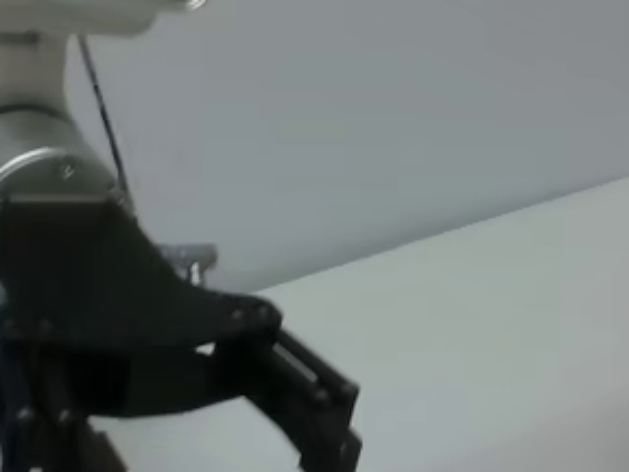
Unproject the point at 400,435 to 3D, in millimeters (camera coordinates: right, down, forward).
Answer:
(42, 97, 642)

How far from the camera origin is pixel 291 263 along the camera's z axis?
92.0 cm

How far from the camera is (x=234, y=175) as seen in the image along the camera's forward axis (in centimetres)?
89.4

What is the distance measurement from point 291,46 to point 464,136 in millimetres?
140

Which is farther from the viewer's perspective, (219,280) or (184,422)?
(219,280)

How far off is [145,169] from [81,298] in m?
0.493

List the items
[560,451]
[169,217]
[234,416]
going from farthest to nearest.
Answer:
[169,217] → [234,416] → [560,451]

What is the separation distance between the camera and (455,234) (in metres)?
0.921

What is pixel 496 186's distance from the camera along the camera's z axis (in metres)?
0.942

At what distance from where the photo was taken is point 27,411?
38.1 cm

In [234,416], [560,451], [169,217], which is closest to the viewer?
[560,451]

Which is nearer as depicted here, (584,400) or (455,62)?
(584,400)

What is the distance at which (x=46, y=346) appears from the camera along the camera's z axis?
388mm

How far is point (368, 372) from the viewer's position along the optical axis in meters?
0.724

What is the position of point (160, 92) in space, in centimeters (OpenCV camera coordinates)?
(-10.2, -9.5, 86.8)

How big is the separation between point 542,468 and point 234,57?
1.298 feet

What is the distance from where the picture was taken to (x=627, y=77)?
0.943 metres

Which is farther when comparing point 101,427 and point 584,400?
point 101,427

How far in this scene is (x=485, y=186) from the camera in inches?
36.99

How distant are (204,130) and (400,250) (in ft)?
0.524

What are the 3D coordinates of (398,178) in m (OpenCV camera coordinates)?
(0.059, -0.040, 0.922)

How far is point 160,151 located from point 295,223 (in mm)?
108

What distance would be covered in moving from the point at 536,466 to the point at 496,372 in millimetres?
108
